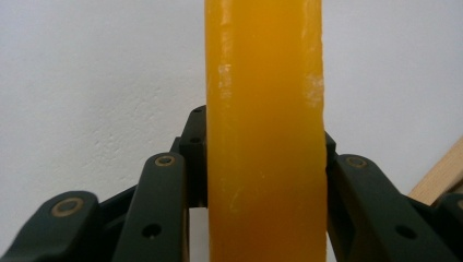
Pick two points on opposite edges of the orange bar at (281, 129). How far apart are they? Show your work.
Actual span ≈ 3.6 cm
Edge pixels: (208, 131), (324, 129)
Span in the image = sqrt((324 - 208)^2 + (131 - 129)^2) = 116 px
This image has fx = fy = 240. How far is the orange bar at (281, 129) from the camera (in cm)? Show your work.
Distance = focal length * actual span / span in the image = 240 * 3.6 / 116 = 7.4 cm
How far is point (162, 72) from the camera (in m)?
0.151
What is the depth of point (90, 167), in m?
0.143
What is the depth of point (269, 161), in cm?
7.1
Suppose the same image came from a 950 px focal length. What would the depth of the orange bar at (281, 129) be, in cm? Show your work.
Distance = focal length * actual span / span in the image = 950 * 3.6 / 116 = 29.5 cm
